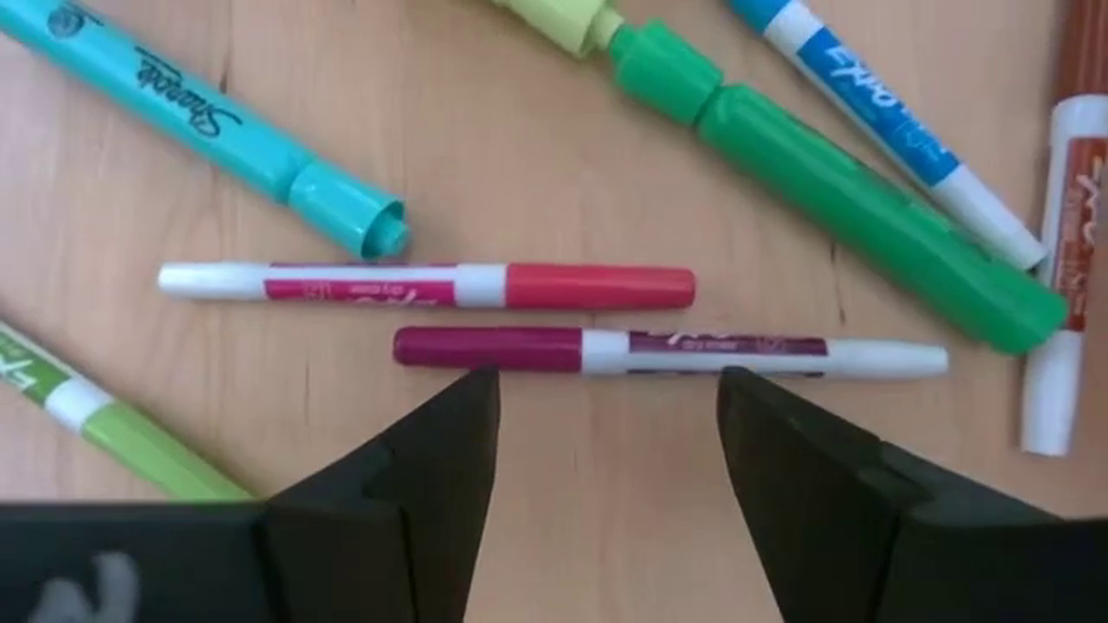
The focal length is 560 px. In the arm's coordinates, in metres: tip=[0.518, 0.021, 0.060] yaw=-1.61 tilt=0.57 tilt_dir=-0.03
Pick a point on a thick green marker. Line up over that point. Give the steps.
Thick green marker: pixel (833, 191)
Spot straight below the gripper: (593, 414)
Gap right in the image ≈ 0.062 m
Gap up in the image ≈ 0.055 m
Image right, in the arm's axes = (cos(yaw), sin(yaw)) = (cos(-1.61), sin(-1.61)) = (-0.039, -0.999)
Image up, in the arm's axes = (-sin(yaw), cos(yaw)) = (0.999, -0.039)
Move = gap right · image right + gap up · image up = 0.062 · (-0.039, -0.999) + 0.055 · (0.999, -0.039) = (0.053, -0.064) m
New position = tip + move = (0.518, 0.021) + (0.053, -0.064) = (0.571, -0.043) m
Length of the move = √(0.053² + (-0.064)²) = 0.083 m
Already lined up (within 0.02 m)? 0.083 ≥ 0.02, so no
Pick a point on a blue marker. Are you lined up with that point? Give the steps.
Blue marker: pixel (883, 120)
Spot straight below the gripper: (593, 414)
Gap right in the image ≈ 0.076 m
Gap up in the image ≈ 0.075 m
Image right, in the arm's axes = (cos(yaw), sin(yaw)) = (cos(-1.61), sin(-1.61)) = (-0.039, -0.999)
Image up, in the arm's axes = (-sin(yaw), cos(yaw)) = (0.999, -0.039)
Move = gap right · image right + gap up · image up = 0.076 · (-0.039, -0.999) + 0.075 · (0.999, -0.039) = (0.072, -0.079) m
New position = tip + move = (0.518, 0.021) + (0.072, -0.079) = (0.590, -0.058) m
Length of the move = √(0.072² + (-0.079)²) = 0.107 m
Lined up (within 0.02 m)? 0.107 ≥ 0.02, so no
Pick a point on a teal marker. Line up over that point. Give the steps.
Teal marker: pixel (225, 125)
Spot straight below the gripper: (593, 414)
Gap right in the image ≈ -0.091 m
Gap up in the image ≈ 0.069 m
Image right, in the arm's axes = (cos(yaw), sin(yaw)) = (cos(-1.61), sin(-1.61)) = (-0.039, -0.999)
Image up, in the arm's axes = (-sin(yaw), cos(yaw)) = (0.999, -0.039)
Move = gap right · image right + gap up · image up = -0.091 · (-0.039, -0.999) + 0.069 · (0.999, -0.039) = (0.072, 0.088) m
New position = tip + move = (0.518, 0.021) + (0.072, 0.088) = (0.590, 0.109) m
Length of the move = √(0.072² + 0.088²) = 0.114 m
Already lined up (within 0.02 m)? 0.114 ≥ 0.02, so no
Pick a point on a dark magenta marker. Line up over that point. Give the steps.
Dark magenta marker: pixel (667, 353)
Spot straight below the gripper: (593, 414)
Gap right in the image ≈ 0.019 m
Gap up in the image ≈ 0.016 m
Image right, in the arm's axes = (cos(yaw), sin(yaw)) = (cos(-1.61), sin(-1.61)) = (-0.039, -0.999)
Image up, in the arm's axes = (-sin(yaw), cos(yaw)) = (0.999, -0.039)
Move = gap right · image right + gap up · image up = 0.019 · (-0.039, -0.999) + 0.016 · (0.999, -0.039) = (0.015, -0.020) m
New position = tip + move = (0.518, 0.021) + (0.015, -0.020) = (0.533, 0.001) m
Length of the move = √(0.015² + (-0.020)²) = 0.025 m
Already lined up (within 0.02 m)? 0.025 ≥ 0.02, so no
